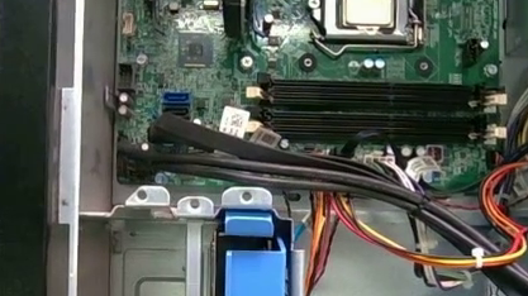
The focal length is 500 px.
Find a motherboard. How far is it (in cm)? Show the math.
Position in the image: (288, 24)
Edges: (119, 45), (502, 45)
Size in the image = 502 - 119 = 383 px
True size ≈ 24.6 cm
Distance from the camera = focal length * true size / size in the image = 500 * 24.6 / 383 = 32.1 cm
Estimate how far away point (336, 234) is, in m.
0.33
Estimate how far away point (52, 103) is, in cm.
15.7
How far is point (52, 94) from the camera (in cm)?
15.7
